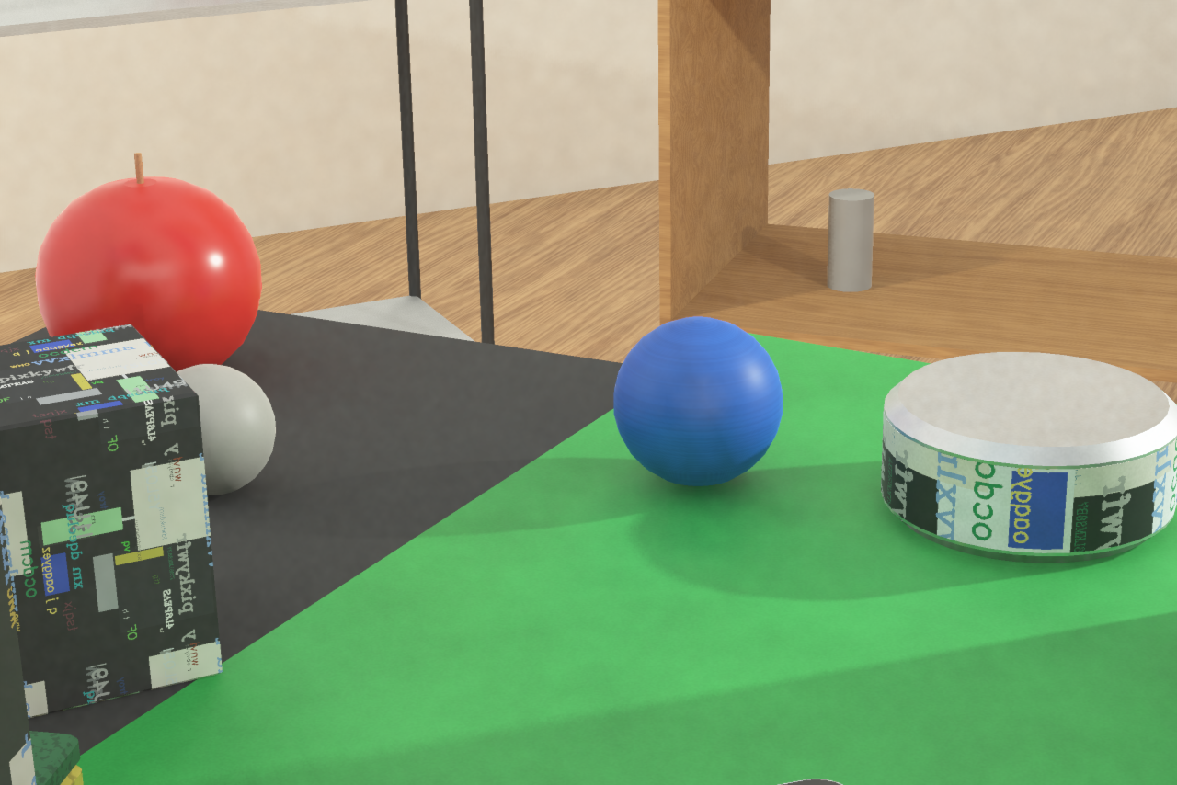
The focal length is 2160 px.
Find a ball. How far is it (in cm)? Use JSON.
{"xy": [698, 401], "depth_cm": 62.7}
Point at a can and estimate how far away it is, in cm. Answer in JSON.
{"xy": [1030, 456], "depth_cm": 59.0}
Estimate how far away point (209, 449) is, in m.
0.635
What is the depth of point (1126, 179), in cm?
328.4
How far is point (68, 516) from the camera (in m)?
0.517
